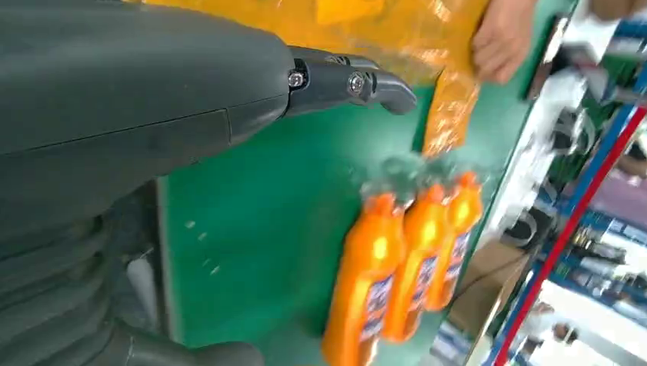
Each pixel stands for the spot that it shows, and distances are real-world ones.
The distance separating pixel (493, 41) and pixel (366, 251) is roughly three hundred seven millimetres.
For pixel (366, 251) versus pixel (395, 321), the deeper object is pixel (395, 321).
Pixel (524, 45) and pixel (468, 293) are six hundred seventy millimetres apart.
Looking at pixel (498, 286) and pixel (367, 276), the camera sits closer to pixel (367, 276).
